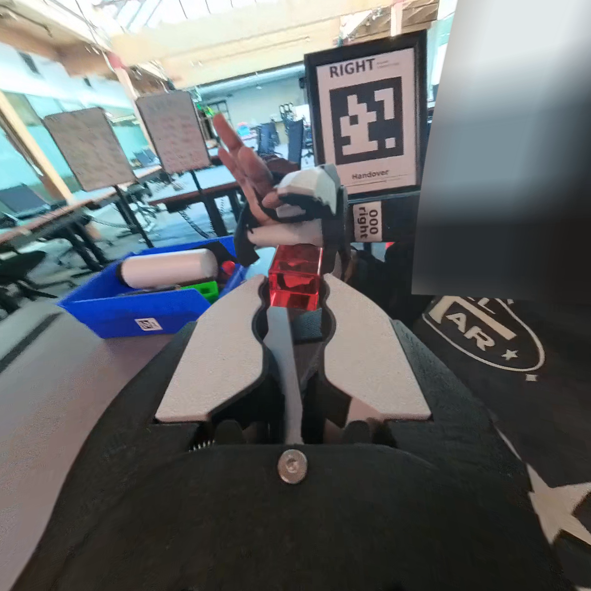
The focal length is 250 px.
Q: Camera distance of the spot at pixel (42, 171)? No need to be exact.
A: 3.5 m
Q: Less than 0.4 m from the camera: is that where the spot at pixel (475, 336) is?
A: yes
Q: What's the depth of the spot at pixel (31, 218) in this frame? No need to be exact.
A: 2.1 m
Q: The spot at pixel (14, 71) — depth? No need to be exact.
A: 4.2 m
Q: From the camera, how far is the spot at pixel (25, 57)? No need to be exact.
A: 4.3 m
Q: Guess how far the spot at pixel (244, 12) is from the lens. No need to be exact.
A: 4.4 m
